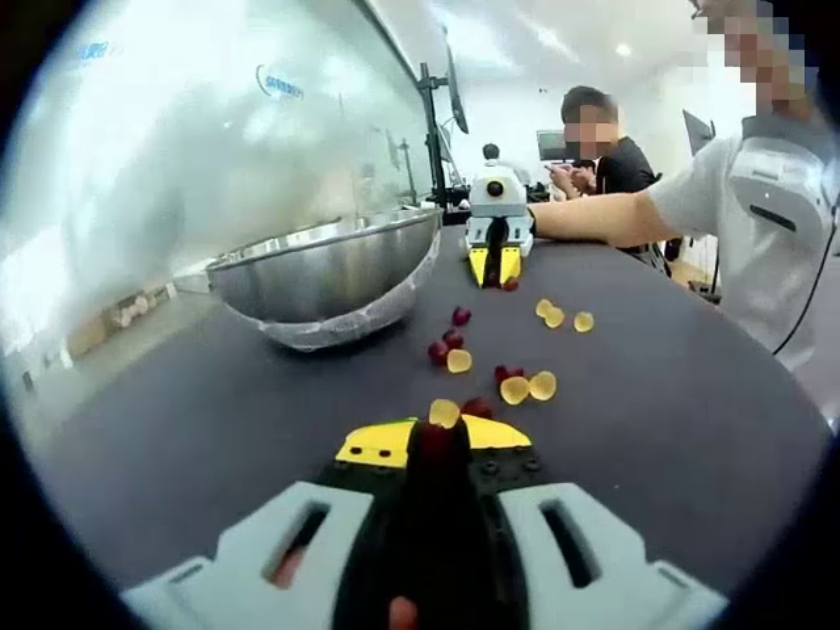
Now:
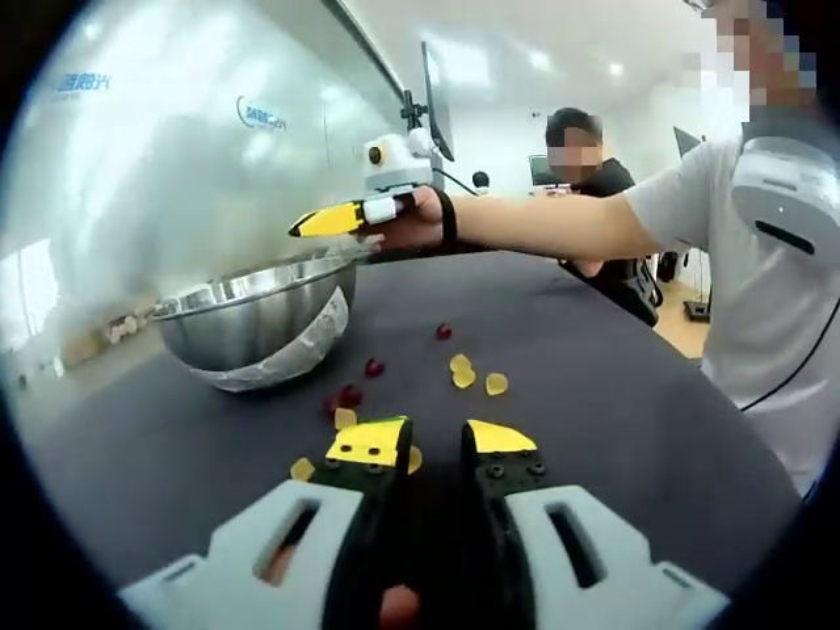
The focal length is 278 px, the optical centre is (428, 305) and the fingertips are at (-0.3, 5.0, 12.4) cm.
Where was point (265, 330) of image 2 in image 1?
[354, 274]
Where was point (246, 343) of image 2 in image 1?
[328, 290]
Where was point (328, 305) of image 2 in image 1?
[431, 248]
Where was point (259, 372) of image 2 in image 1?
[358, 319]
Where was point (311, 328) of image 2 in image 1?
[416, 272]
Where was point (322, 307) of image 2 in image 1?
[423, 250]
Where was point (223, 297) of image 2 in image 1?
[290, 246]
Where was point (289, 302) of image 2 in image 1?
[383, 245]
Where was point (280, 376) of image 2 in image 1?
[374, 324]
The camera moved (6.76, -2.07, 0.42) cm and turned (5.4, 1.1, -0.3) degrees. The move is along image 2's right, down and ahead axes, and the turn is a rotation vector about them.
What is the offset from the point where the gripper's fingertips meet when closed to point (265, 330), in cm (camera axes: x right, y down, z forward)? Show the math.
In image 1: (354, 274)
Lens distortion: too large to triangulate
Depth ~ 14.8 cm
Right of the camera ~ -9.9 cm
Down from the camera ~ 1.5 cm
Offset = (right, down, depth) - fingertips = (-9.9, 1.5, 14.8) - (-0.3, 5.0, 12.4) = (-9.6, -3.5, 2.4) cm
Between the fingers? no
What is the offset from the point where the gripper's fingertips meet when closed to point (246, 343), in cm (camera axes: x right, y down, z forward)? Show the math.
In image 1: (328, 290)
Lens distortion: too large to triangulate
Depth ~ 14.3 cm
Right of the camera ~ -11.2 cm
Down from the camera ~ 2.3 cm
Offset = (right, down, depth) - fingertips = (-11.2, 2.3, 14.3) - (-0.3, 5.0, 12.4) = (-10.9, -2.7, 1.9) cm
Between the fingers? no
